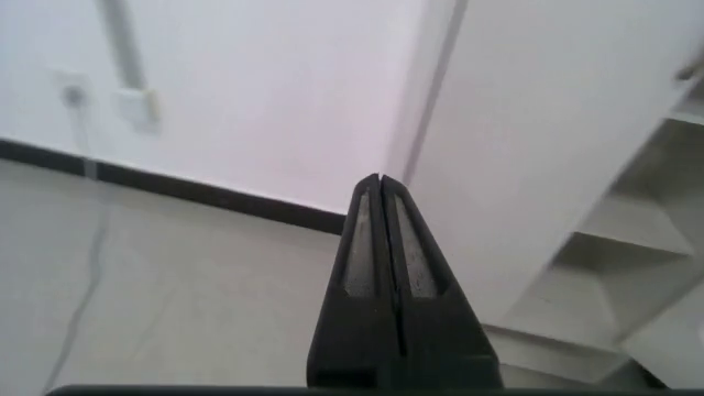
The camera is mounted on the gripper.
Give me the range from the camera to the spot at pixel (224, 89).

0.725 metres

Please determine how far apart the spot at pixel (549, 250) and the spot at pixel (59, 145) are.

1.088 metres

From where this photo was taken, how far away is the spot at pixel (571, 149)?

0.416 metres

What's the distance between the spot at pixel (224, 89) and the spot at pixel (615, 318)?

0.880 metres

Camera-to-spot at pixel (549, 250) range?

0.521 metres

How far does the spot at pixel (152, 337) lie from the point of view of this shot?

0.690 metres

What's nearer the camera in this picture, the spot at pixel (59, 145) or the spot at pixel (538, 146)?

The spot at pixel (538, 146)

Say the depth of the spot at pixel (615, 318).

0.673 metres

